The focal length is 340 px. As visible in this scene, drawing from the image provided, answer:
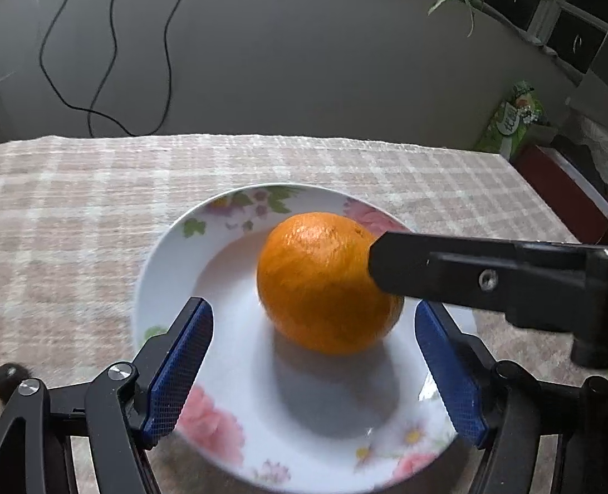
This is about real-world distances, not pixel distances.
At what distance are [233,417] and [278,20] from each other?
54.4cm

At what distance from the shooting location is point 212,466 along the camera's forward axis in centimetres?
12.8

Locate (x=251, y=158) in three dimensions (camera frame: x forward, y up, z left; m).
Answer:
(0.284, 0.075, 0.045)

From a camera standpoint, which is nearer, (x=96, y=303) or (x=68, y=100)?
(x=96, y=303)

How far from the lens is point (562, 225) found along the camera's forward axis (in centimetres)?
35.0

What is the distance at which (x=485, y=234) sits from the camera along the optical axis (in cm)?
29.5

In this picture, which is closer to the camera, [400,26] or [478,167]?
[478,167]

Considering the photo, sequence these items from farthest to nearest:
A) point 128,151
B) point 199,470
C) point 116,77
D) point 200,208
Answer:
1. point 116,77
2. point 128,151
3. point 200,208
4. point 199,470

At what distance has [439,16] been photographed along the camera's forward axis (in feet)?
1.706

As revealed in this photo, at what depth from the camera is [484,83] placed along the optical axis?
2.273 feet

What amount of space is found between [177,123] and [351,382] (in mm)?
544

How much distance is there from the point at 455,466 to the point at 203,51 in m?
0.586

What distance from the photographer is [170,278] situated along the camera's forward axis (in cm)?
16.0

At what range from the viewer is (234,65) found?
1.653ft

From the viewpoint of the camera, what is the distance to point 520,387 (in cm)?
6.5

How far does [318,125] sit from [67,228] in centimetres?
55.5

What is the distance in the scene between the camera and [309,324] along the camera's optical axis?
0.432 feet

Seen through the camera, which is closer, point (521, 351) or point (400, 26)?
point (521, 351)

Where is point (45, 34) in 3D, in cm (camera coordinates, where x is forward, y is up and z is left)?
(32.2, 29.8, 39.0)

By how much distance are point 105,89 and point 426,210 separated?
498 mm

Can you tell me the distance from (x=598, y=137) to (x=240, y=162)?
1263 mm

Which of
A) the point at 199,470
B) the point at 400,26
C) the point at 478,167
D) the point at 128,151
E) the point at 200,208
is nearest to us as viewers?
the point at 199,470

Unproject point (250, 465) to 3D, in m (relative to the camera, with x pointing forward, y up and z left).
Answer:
(0.110, -0.083, 0.021)
